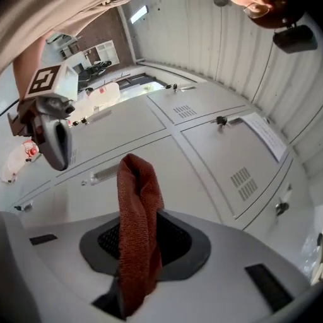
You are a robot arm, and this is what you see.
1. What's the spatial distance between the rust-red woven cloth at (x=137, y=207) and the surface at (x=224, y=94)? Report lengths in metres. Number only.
0.615
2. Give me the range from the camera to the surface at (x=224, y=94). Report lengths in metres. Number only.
0.402
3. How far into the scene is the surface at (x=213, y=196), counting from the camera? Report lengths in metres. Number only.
0.193
